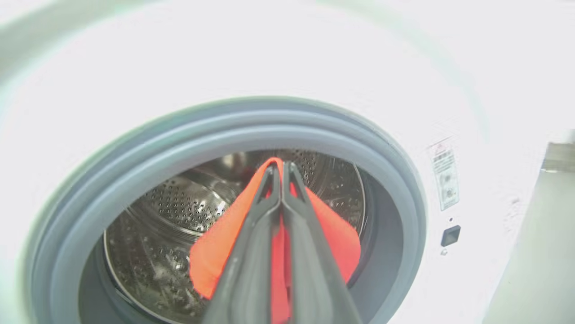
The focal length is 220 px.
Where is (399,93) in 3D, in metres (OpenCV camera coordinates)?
(0.079, -0.044, 0.155)

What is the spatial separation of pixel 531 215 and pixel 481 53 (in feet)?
0.644

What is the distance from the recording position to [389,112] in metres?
0.160

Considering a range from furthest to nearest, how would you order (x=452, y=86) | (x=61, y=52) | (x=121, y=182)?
(x=452, y=86) → (x=121, y=182) → (x=61, y=52)

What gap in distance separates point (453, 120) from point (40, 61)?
0.264 m

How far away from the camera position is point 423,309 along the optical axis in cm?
27.1

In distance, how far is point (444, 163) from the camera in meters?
0.192

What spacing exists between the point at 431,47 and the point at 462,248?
22.6cm

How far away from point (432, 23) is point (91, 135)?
0.692 ft

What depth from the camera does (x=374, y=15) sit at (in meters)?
0.128

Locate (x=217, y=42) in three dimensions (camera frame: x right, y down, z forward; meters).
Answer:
(-0.037, -0.062, 0.120)

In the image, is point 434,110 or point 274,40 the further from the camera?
point 434,110

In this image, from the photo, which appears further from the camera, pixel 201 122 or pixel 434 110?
pixel 434 110

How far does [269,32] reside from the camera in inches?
4.83

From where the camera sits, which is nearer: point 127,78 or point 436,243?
point 127,78

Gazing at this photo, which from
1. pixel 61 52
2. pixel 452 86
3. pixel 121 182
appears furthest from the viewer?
pixel 452 86

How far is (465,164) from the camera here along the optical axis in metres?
0.197

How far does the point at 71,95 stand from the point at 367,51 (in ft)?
0.558

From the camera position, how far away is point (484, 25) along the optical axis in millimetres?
134

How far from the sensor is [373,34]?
0.134 meters

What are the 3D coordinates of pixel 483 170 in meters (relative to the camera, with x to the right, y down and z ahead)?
(0.186, 0.013, 0.204)

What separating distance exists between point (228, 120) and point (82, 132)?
0.081 m

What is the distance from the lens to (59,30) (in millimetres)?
95
